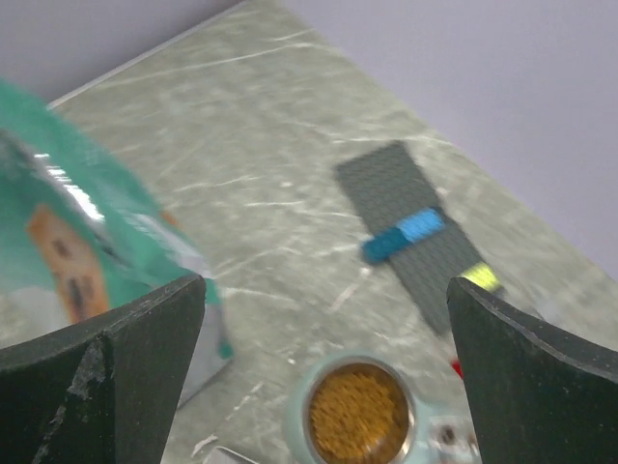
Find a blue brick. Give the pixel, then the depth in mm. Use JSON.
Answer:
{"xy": [399, 239], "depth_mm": 589}

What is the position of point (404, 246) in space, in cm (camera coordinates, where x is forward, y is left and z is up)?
(59.1, -13.7, -2.1)

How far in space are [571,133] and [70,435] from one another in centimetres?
65.2

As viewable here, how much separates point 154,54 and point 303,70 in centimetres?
24.7

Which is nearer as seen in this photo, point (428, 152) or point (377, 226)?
point (377, 226)

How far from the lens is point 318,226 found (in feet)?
2.025

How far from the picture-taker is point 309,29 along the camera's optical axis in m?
0.777

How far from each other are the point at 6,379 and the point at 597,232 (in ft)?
2.428

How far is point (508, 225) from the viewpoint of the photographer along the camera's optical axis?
0.657 meters

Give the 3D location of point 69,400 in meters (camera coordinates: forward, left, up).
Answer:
(0.079, 0.043, -0.031)

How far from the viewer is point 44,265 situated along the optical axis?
318 mm

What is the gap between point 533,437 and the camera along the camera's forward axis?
0.079 meters

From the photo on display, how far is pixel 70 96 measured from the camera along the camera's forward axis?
0.658 metres

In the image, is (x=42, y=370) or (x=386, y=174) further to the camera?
(x=386, y=174)

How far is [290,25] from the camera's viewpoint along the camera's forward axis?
2.542 ft

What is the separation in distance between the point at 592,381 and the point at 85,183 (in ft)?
0.746

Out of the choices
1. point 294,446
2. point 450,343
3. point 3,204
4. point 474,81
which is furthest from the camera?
point 474,81

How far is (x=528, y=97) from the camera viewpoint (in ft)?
1.864
